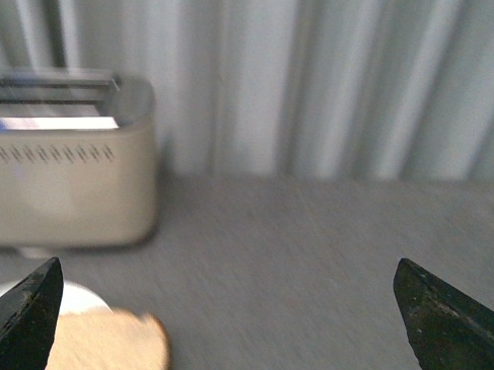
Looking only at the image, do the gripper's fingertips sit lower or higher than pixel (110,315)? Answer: higher
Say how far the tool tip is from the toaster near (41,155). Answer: 35.6 cm
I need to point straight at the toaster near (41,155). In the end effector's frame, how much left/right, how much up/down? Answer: 16.0 cm left, 11.8 cm down
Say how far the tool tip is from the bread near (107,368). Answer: 29.3 cm
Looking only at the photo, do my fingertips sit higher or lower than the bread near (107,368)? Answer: higher
